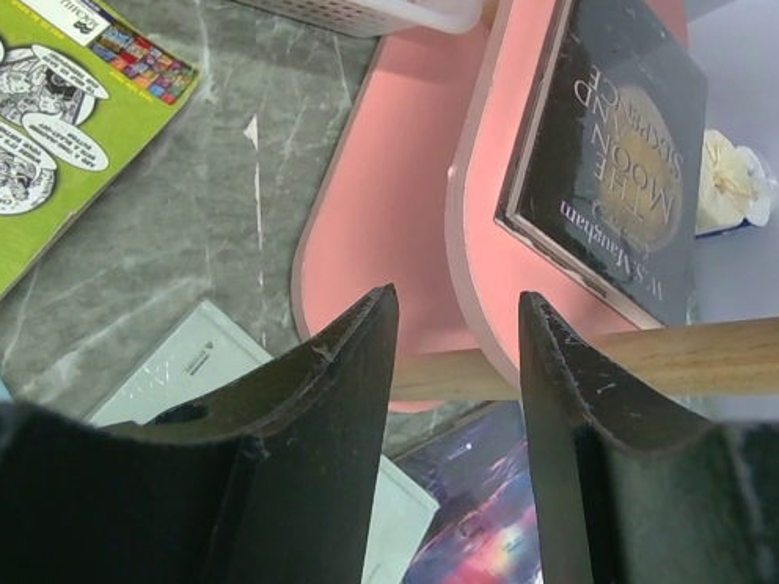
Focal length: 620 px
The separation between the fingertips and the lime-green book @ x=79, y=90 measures 29.6 cm.
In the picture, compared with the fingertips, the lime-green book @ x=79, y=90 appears higher.
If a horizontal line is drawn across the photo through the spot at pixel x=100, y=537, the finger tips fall above it.
